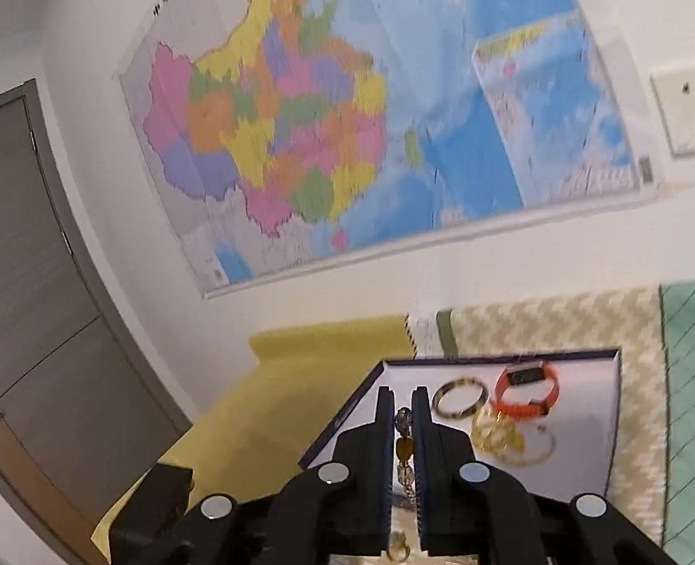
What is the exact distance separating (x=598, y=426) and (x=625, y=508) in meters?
0.09

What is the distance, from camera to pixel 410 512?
0.928ft

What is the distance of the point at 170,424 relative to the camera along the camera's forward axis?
148.1cm

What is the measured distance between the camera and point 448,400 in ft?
1.28

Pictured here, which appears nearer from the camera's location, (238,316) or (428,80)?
(428,80)

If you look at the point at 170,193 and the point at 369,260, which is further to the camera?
the point at 170,193

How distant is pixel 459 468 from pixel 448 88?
401 millimetres

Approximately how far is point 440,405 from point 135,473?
1.55 meters

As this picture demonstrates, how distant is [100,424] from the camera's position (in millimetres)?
1252

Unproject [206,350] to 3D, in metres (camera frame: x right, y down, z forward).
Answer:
(-0.439, 0.202, 1.103)

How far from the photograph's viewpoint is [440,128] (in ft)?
1.31

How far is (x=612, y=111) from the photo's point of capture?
0.28 metres

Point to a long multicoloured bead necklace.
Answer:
(404,450)

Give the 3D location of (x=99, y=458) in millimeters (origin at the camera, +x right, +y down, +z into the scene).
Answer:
(-1076, 702, 1210)

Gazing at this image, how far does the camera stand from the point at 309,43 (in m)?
0.43

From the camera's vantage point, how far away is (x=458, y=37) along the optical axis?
0.33 m

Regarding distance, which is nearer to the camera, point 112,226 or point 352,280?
point 352,280

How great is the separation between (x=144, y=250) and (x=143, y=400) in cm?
74.5
